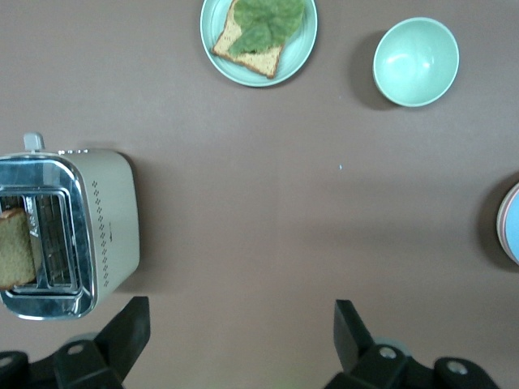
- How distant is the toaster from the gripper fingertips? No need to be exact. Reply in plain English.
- Roughly 376 millimeters.
